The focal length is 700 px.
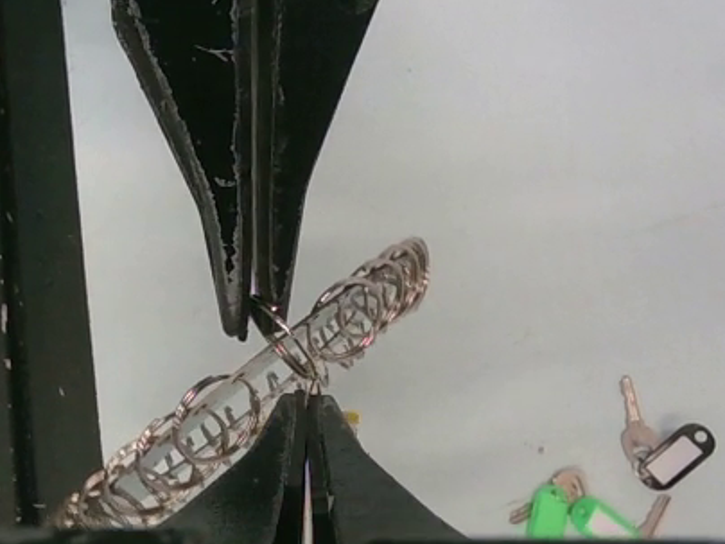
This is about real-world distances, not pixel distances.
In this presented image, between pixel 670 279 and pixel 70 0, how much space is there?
42.2 centimetres

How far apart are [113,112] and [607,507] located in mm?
371

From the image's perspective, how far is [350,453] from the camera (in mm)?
106

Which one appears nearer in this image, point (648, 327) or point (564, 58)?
point (648, 327)

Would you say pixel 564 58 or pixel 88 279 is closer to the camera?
pixel 88 279

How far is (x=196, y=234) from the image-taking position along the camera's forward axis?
399mm

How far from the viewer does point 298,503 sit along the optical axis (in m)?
0.089

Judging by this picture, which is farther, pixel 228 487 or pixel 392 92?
pixel 392 92

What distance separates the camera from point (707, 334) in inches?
18.74

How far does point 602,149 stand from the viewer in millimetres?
502

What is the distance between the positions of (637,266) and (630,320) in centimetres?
3.9

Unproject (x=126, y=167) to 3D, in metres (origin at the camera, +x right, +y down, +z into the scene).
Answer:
(-0.136, -0.060, 0.401)

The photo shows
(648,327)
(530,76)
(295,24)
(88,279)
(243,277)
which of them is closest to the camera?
(295,24)

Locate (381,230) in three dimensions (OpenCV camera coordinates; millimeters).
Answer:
(11, -25, 434)

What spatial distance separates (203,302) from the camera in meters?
0.388

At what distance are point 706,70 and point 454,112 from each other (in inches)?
8.44

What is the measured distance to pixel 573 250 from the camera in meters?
0.468

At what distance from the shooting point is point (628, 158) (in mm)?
506

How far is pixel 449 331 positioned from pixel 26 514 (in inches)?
10.00

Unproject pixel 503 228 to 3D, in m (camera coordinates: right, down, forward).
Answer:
(0.089, -0.027, 0.459)

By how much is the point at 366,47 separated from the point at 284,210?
1.204 ft

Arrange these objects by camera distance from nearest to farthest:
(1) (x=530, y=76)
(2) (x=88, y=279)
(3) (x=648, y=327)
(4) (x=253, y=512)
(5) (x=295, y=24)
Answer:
(4) (x=253, y=512), (5) (x=295, y=24), (2) (x=88, y=279), (3) (x=648, y=327), (1) (x=530, y=76)

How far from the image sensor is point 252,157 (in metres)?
0.126
